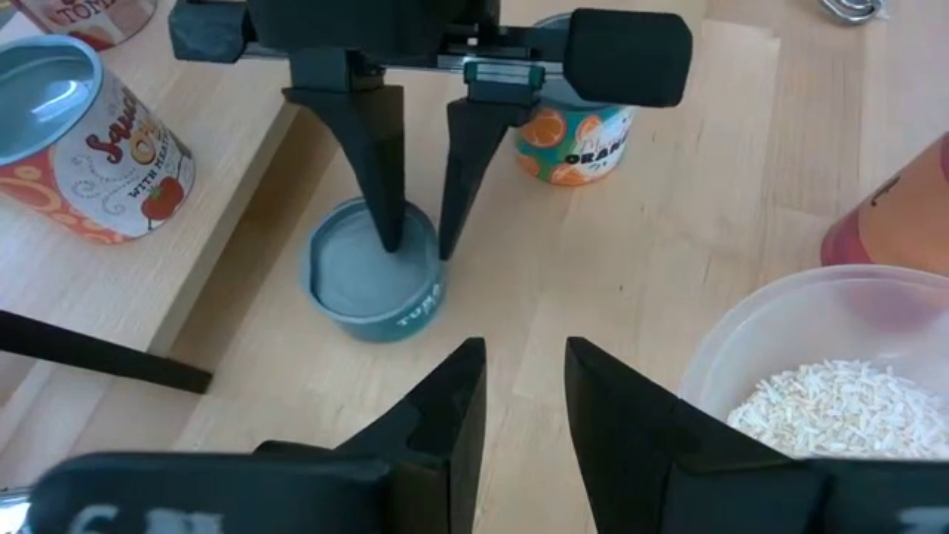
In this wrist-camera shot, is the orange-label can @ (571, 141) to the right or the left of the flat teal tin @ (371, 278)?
Right

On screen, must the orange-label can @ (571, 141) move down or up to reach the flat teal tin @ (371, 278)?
Down

